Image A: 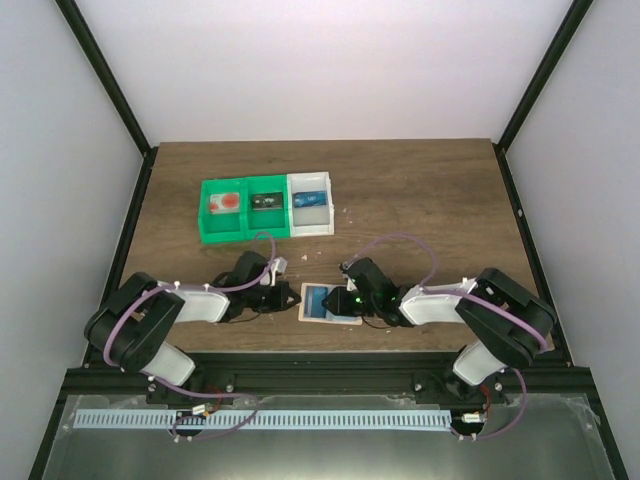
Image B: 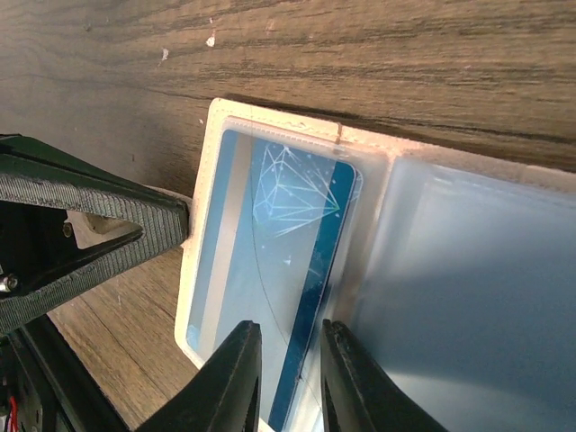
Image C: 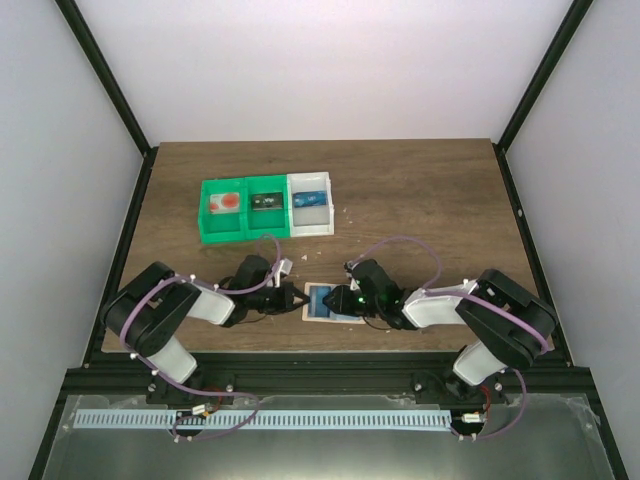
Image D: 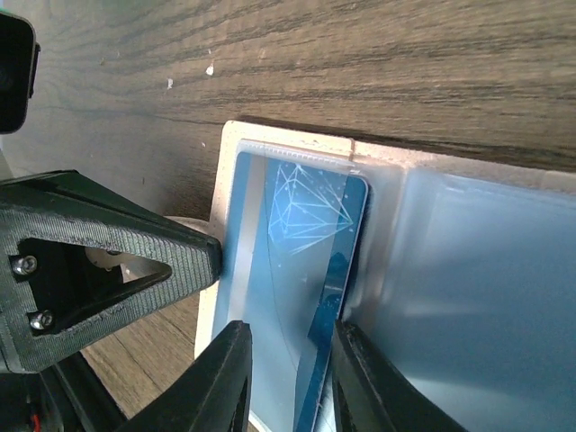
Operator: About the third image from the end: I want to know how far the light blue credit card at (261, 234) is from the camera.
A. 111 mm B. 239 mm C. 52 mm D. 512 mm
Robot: A
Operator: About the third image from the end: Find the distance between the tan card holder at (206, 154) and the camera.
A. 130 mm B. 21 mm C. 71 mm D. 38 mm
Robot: A
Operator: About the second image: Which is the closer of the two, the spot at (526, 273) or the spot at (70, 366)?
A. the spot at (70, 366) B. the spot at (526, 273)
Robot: B
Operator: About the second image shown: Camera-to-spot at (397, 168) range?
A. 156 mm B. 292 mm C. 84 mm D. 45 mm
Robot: C
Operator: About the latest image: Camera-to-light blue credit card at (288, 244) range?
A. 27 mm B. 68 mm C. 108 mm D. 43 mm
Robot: C
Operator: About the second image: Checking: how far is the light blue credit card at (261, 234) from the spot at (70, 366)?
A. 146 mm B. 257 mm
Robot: B
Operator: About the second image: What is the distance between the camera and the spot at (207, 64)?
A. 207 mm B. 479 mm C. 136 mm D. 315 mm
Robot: C
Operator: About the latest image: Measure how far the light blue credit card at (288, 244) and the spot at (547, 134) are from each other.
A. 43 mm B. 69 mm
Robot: B
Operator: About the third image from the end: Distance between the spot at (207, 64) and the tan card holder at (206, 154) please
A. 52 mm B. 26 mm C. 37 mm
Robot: C
